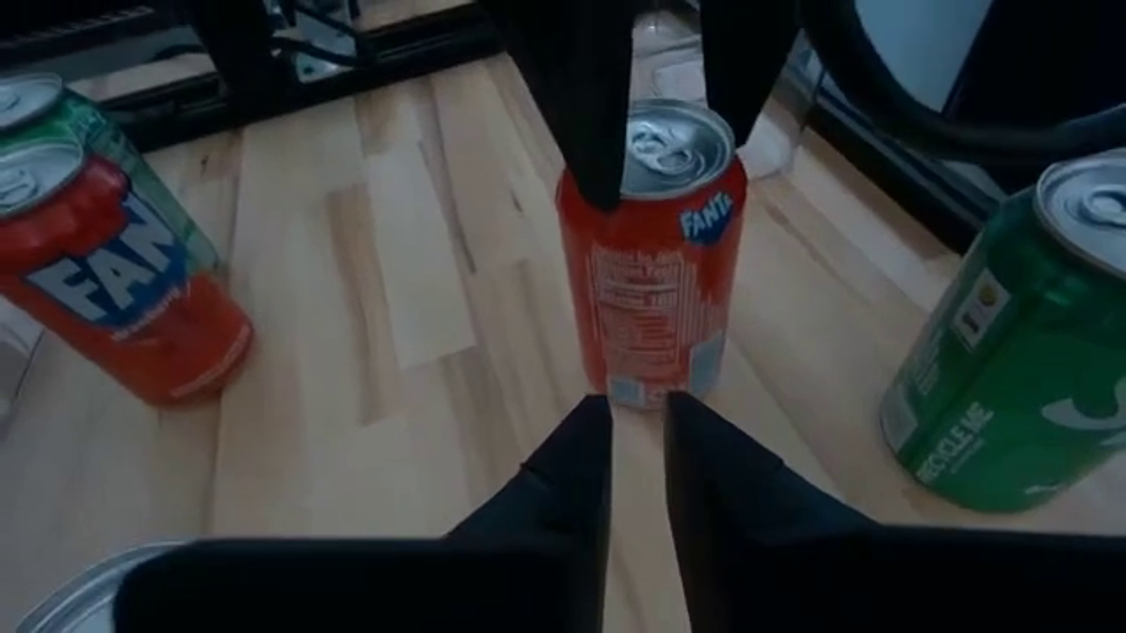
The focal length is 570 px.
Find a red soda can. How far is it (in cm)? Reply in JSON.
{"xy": [651, 299], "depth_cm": 19.0}
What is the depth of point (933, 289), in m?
0.28
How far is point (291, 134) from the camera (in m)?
0.46
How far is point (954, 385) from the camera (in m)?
0.18
